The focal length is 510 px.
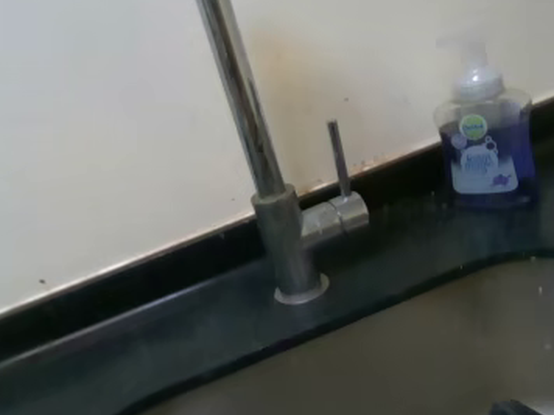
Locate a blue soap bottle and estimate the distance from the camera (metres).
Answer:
(484, 143), 0.485 metres

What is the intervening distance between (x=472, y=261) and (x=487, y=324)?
0.207ft

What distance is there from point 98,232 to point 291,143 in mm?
212

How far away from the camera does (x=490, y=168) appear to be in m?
0.493

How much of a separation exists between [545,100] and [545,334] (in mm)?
279

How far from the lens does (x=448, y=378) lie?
1.507 feet

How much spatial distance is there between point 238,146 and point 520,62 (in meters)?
0.321

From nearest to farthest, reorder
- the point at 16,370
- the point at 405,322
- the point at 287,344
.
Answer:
the point at 287,344 → the point at 405,322 → the point at 16,370

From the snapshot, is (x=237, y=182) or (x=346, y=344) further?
(x=237, y=182)

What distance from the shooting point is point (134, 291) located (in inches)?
19.58

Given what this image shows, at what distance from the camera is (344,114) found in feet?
1.750

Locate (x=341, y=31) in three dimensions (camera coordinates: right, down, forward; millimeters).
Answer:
(61, -169, 511)

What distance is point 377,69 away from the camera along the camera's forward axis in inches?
20.94

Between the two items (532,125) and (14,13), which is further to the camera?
(532,125)

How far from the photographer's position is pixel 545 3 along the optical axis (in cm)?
56.8

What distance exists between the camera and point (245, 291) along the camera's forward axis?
48.6 cm

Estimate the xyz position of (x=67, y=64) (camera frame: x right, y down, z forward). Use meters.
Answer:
(-0.184, -0.126, 0.440)

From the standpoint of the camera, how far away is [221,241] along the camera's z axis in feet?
1.679
